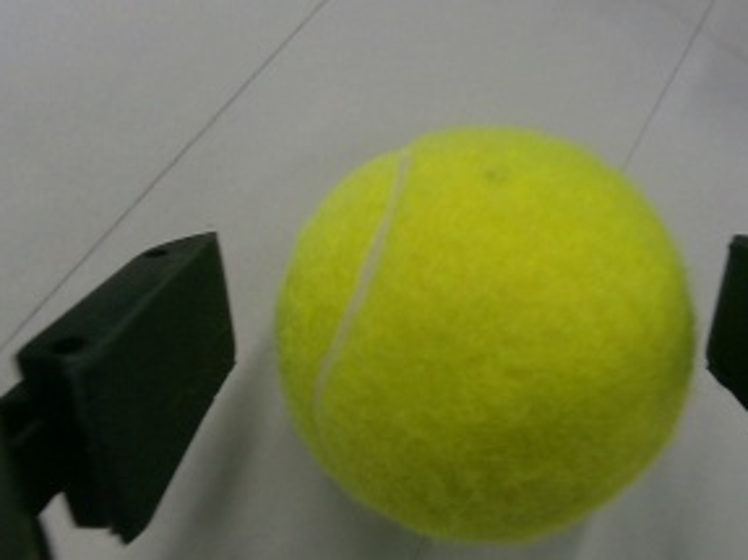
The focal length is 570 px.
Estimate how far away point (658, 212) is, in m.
0.156
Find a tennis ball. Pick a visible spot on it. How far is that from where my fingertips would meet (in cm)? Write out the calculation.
Where the fingertips would meet: pixel (460, 288), depth ≈ 10.8 cm
Tennis ball: pixel (483, 316), depth ≈ 6.7 cm
Forward = object depth − fingertip depth = 6.7 − 10.8 = -4.1 cm
Right of the fingertips ≈ 0.1 cm
Down from the fingertips ≈ 0.5 cm
Total distance = √(forward² + right² + down²) = √((-4.1)² + 0.1² + 0.5²) = 4.1 cm
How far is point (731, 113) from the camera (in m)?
0.173
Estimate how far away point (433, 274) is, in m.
0.069
